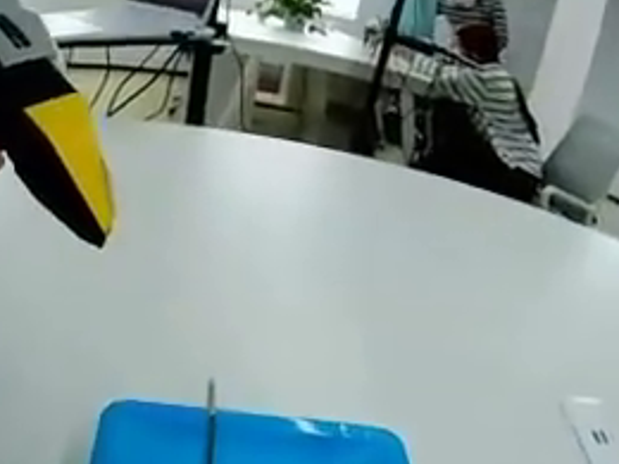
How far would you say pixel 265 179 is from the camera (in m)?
0.55

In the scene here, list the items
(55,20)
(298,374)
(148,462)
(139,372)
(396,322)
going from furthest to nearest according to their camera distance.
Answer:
1. (55,20)
2. (396,322)
3. (298,374)
4. (139,372)
5. (148,462)

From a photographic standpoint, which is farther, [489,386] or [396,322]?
[396,322]

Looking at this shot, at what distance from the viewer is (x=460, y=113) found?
7.183 ft

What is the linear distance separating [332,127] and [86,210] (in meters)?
2.71

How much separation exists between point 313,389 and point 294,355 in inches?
1.13

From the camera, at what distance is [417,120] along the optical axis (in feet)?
7.44

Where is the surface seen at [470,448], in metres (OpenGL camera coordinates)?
(0.102, -0.123, -0.272)

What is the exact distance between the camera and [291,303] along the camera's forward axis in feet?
1.15

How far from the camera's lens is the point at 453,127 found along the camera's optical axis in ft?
7.27

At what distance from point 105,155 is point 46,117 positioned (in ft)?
1.36

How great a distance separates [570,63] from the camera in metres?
3.55

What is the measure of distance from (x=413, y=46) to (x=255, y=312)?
5.372 ft

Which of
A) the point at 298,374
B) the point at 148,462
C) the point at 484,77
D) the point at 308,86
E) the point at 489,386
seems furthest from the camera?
the point at 308,86

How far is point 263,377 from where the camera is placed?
0.28 m

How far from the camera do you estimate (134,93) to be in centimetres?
324.4

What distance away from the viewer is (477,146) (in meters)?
2.11

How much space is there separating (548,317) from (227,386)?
1.124ft

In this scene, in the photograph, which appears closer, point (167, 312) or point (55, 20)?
point (167, 312)

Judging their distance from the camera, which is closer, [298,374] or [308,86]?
[298,374]

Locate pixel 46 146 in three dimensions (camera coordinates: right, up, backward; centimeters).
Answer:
(-7.1, 2.7, -12.6)

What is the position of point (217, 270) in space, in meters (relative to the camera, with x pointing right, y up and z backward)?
(-0.067, -0.028, -0.366)

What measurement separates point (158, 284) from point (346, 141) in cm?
248.1
